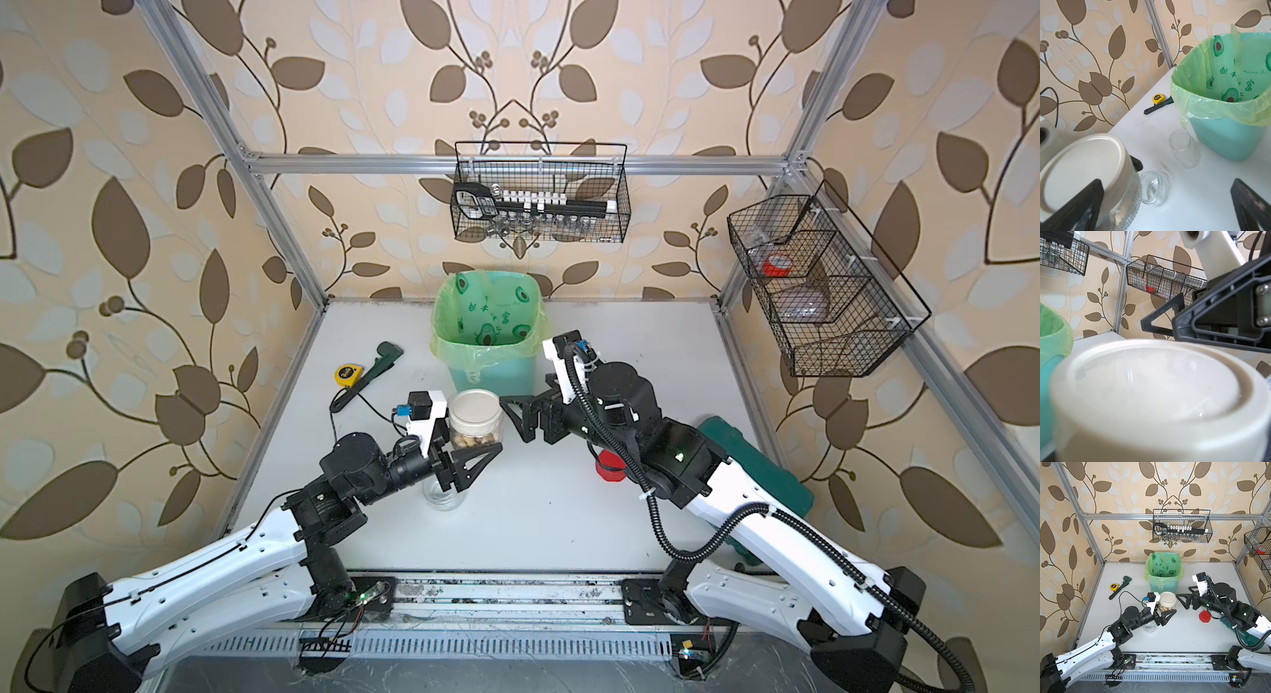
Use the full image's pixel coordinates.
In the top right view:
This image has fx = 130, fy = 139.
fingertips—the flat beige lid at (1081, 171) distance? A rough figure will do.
roughly 9 cm
